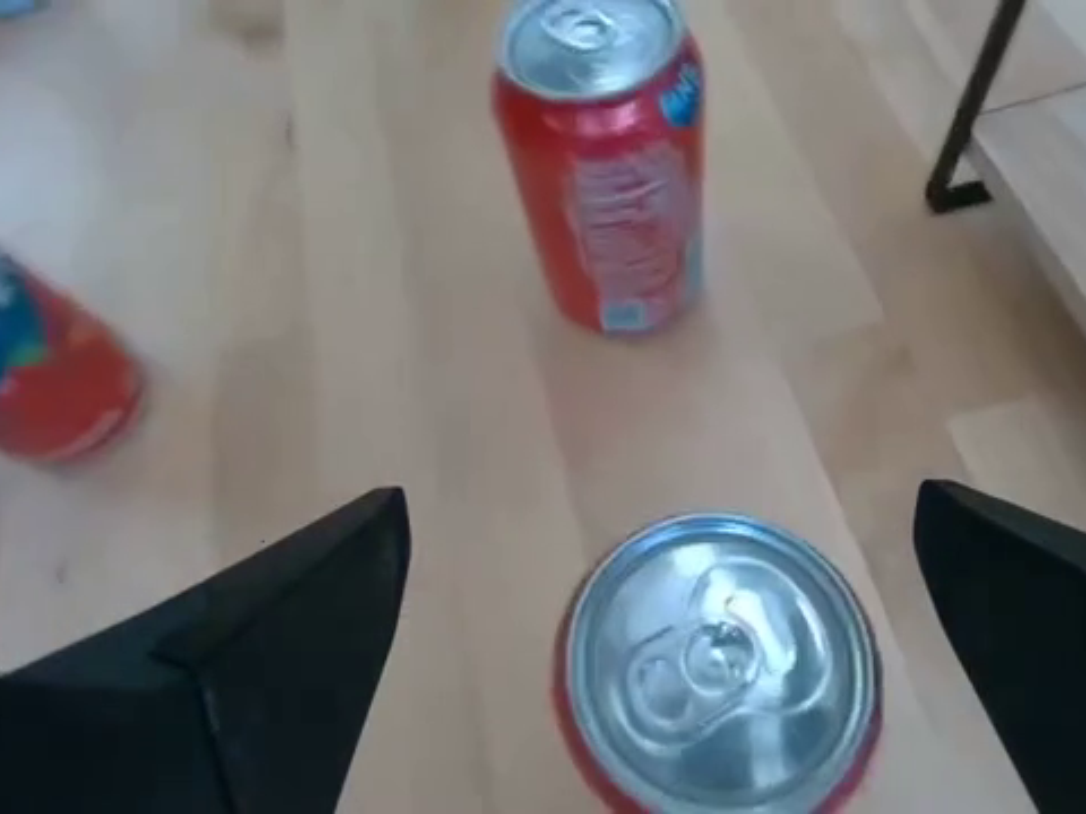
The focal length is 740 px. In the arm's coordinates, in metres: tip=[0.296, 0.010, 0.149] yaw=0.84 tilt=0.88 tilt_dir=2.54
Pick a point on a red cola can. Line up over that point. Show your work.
Red cola can: at (716, 656)
Where the gripper would land: (672, 586)
Error right in the picture ≈ 0.007 m
Error up in the picture ≈ -0.012 m
Picture right, in the arm's axes = (cos(yaw), sin(yaw)) = (cos(0.84), sin(0.84)) = (0.667, 0.745)
Picture up, in the arm's axes = (-sin(yaw), cos(yaw)) = (-0.745, 0.667)
Move = error right × picture right + error up × picture up = 0.007 × (0.667, 0.745) + (-0.012) × (-0.745, 0.667) = (0.014, -0.003) m
New position = tip + move = (0.296, 0.010) + (0.014, -0.003) = (0.310, 0.007) m
Length of the move = √(0.014² + (-0.003)²) = 0.014 m
Lined up before moving (within 0.02 m)? 0.014 < 0.02, so yes
